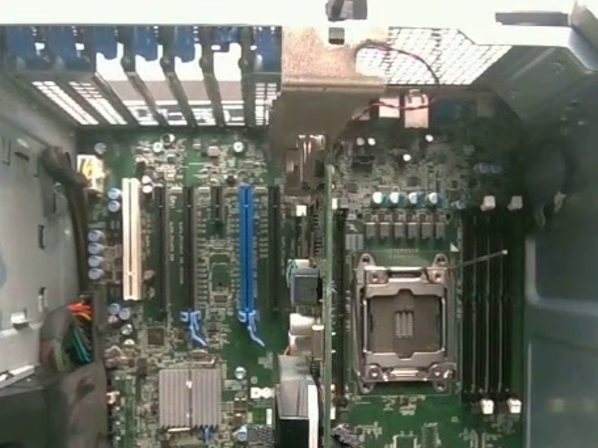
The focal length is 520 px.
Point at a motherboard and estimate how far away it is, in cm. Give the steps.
Position in the image: (365, 261)
Opposite edges: (100, 321), (519, 303)
Apparent span = √((519 - 100)² + (321 - 303)²) = 419 px
True span ≈ 30.8 cm
Distance = focal length × true span / apparent span = 520 × 30.8 / 419 = 38.2 cm
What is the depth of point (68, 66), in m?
0.265
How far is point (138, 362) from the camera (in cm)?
37.6
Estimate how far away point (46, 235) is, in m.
0.323
